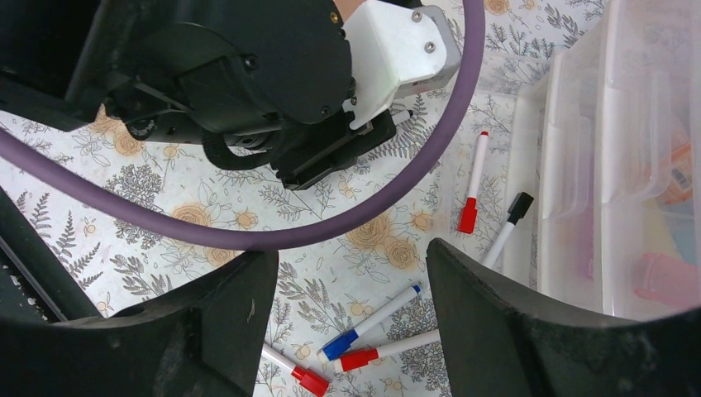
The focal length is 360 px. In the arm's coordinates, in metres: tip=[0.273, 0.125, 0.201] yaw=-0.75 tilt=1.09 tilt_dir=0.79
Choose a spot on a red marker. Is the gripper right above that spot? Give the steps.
Red marker: at (468, 219)
Going straight down, the gripper lands at: (344, 266)
Gap right in the picture: about 0.117 m
Gap up in the picture: about 0.043 m
Picture right, in the arm's axes = (cos(yaw), sin(yaw)) = (cos(-0.75), sin(-0.75)) = (0.732, -0.682)
Picture up, in the arm's axes = (-sin(yaw), cos(yaw)) = (0.682, 0.732)
Move = gap right * picture right + gap up * picture up = 0.117 * (0.732, -0.682) + 0.043 * (0.682, 0.732) = (0.115, -0.048) m
Goal = tip + move = (0.273, 0.125) + (0.115, -0.048) = (0.388, 0.077) m
Length of the move = sqrt(0.115^2 + (-0.048)^2) = 0.125 m
Lined up (within 0.02 m)? 0.125 >= 0.02, so no
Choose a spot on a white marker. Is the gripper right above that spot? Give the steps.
White marker: at (522, 203)
Going straight down, the gripper lands at: (344, 266)
Gap right in the picture: about 0.170 m
Gap up in the picture: about 0.059 m
Picture right, in the arm's axes = (cos(yaw), sin(yaw)) = (cos(-0.75), sin(-0.75)) = (0.732, -0.682)
Picture up, in the arm's axes = (-sin(yaw), cos(yaw)) = (0.682, 0.732)
Move = gap right * picture right + gap up * picture up = 0.170 * (0.732, -0.682) + 0.059 * (0.682, 0.732) = (0.165, -0.073) m
Goal = tip + move = (0.273, 0.125) + (0.165, -0.073) = (0.438, 0.052) m
Length of the move = sqrt(0.165^2 + (-0.073)^2) = 0.180 m
Lined up (within 0.02 m)? 0.180 >= 0.02, so no
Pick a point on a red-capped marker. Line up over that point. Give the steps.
Red-capped marker: at (307, 375)
Going straight down, the gripper lands at: (344, 266)
Gap right in the picture: about -0.032 m
Gap up in the picture: about -0.094 m
Picture right, in the arm's axes = (cos(yaw), sin(yaw)) = (cos(-0.75), sin(-0.75)) = (0.732, -0.682)
Picture up, in the arm's axes = (-sin(yaw), cos(yaw)) = (0.682, 0.732)
Move = gap right * picture right + gap up * picture up = -0.032 * (0.732, -0.682) + (-0.094) * (0.682, 0.732) = (-0.088, -0.047) m
Goal = tip + move = (0.273, 0.125) + (-0.088, -0.047) = (0.185, 0.078) m
Length of the move = sqrt((-0.088)^2 + (-0.047)^2) = 0.100 m
Lined up to begin with (within 0.02 m)? 0.100 >= 0.02, so no
